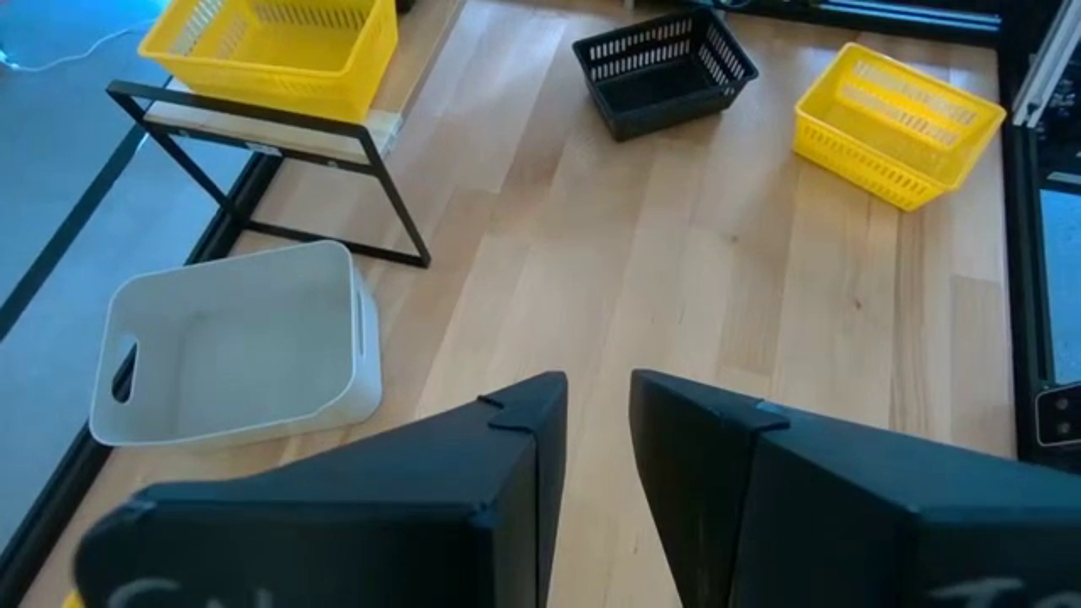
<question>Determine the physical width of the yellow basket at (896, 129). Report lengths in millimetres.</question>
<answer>166 mm</answer>
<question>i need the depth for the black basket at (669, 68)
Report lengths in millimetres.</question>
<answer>634 mm</answer>
